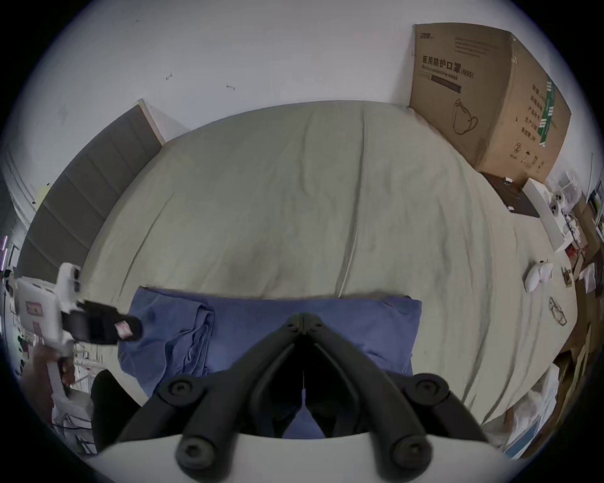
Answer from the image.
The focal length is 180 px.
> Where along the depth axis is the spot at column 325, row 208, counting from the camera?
12.0 inches
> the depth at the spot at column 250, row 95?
27.0 inches
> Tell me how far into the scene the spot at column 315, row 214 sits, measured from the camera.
11.8 inches
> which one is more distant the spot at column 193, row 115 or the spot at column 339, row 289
The spot at column 193, row 115
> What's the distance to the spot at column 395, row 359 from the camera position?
6.1 inches
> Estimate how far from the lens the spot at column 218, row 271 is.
10.5 inches
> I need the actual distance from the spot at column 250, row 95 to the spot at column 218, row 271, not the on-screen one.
35.8 inches
